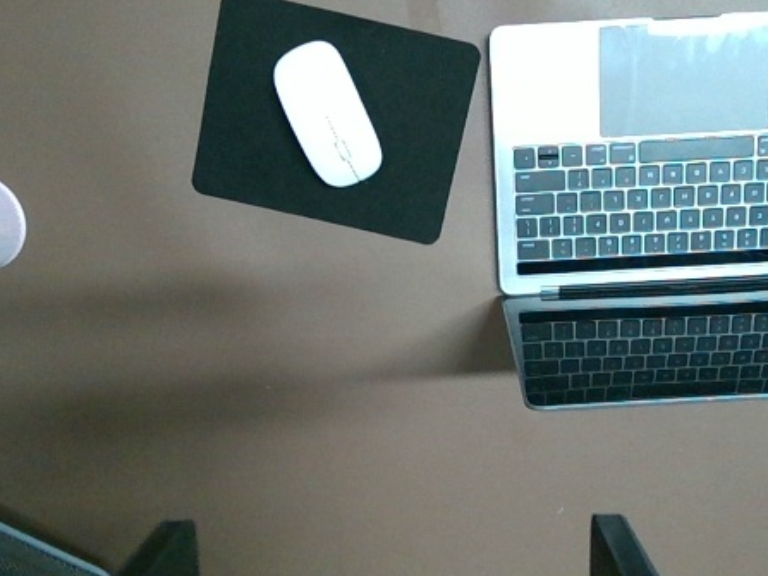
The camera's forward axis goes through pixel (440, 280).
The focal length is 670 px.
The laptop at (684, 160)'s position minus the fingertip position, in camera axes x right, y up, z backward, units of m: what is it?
(0.204, 0.157, -0.361)
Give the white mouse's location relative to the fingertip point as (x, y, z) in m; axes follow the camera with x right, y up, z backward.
(-0.082, 0.204, -0.339)
